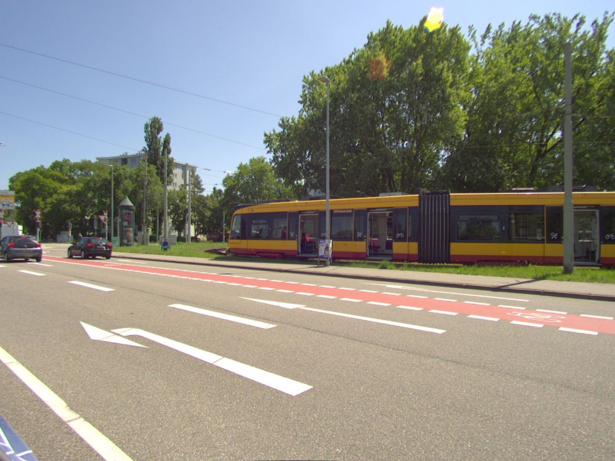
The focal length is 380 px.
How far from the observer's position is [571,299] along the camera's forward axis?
382 inches

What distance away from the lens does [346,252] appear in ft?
63.5

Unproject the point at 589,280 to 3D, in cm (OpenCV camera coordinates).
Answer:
(863, 149, 1197)

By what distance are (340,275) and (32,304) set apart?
9903 millimetres

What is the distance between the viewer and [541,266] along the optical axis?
16426mm

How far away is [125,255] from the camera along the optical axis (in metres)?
31.0

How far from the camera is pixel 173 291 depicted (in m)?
9.96

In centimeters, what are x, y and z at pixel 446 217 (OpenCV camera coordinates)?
(615, -56, 1713)

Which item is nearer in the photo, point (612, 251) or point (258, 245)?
point (612, 251)

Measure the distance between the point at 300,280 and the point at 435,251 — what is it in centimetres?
705

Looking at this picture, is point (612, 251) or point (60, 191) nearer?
point (612, 251)

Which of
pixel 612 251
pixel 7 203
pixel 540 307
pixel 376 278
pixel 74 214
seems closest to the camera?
pixel 540 307

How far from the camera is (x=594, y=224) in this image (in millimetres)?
16667

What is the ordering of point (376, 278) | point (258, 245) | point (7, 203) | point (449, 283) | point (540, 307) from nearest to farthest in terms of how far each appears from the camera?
point (540, 307) → point (449, 283) → point (376, 278) → point (258, 245) → point (7, 203)

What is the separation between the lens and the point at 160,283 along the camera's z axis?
11.4 m

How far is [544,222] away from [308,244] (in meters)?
11.9

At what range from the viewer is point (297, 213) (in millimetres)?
21074

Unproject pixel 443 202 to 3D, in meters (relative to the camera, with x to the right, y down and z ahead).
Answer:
(5.99, -1.21, 17.04)

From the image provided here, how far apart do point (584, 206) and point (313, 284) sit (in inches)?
485

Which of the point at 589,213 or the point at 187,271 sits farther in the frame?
the point at 589,213

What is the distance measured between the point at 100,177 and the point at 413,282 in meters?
81.7

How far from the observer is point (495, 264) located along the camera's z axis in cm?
1656

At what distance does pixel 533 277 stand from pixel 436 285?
3.38 meters
